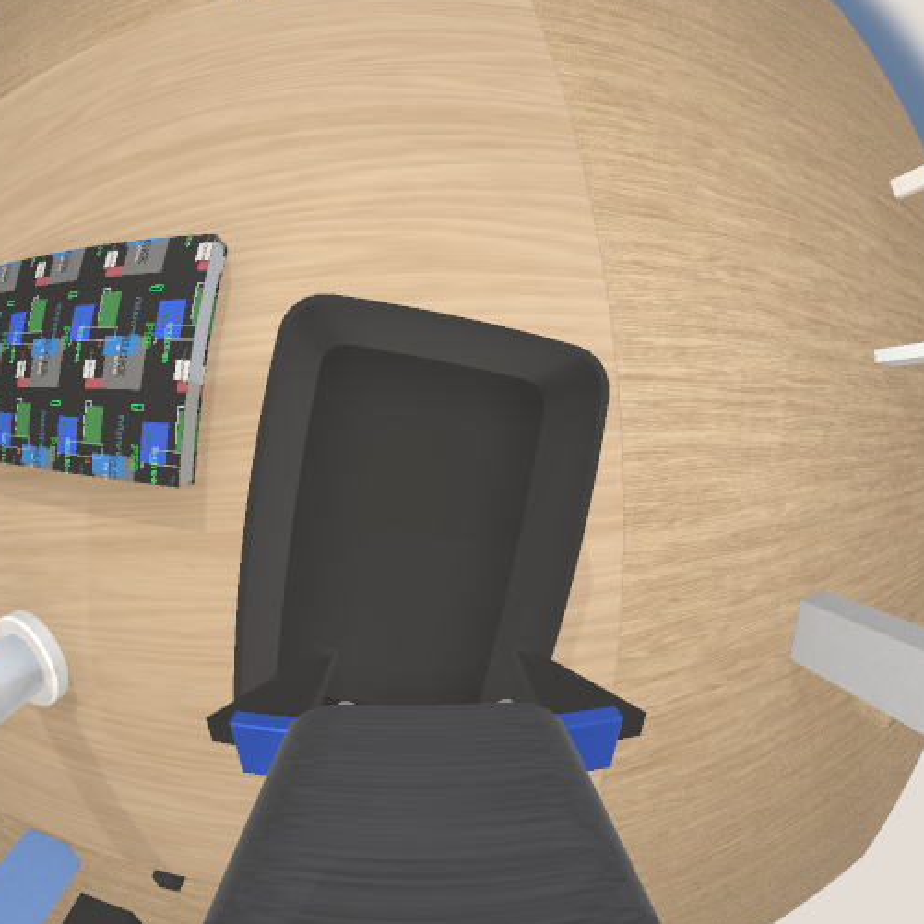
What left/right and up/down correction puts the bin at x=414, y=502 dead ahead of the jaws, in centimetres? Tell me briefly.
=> Correction is 1 centimeter to the left and 3 centimeters up.
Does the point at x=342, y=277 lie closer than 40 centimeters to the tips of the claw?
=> yes
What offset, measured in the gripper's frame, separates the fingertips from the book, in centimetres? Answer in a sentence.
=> The book is 22 centimeters to the left, 13 centimeters up and 11 centimeters forward.
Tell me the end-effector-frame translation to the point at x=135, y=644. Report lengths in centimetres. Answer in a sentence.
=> It's 23 centimeters to the left, 8 centimeters down and 13 centimeters forward.
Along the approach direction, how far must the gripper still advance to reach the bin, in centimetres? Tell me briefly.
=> I'd say 14 centimeters.
